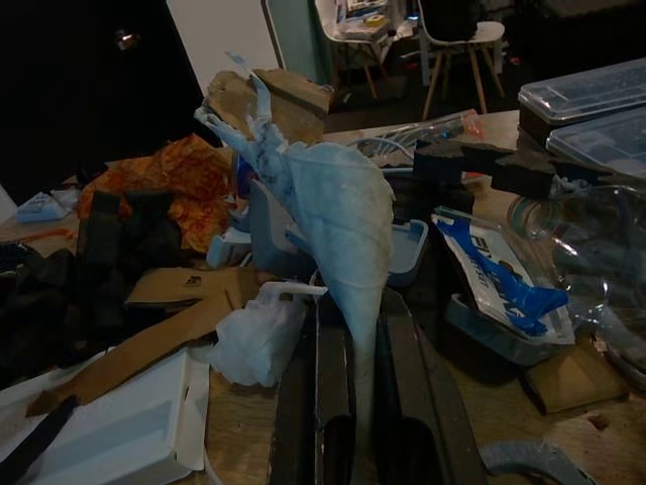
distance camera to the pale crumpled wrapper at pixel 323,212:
0.08 m
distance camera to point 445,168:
0.26 m
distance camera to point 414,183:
0.27 m
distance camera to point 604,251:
0.20 m
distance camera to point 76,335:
0.26 m
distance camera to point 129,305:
0.28 m
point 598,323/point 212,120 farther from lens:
point 598,323
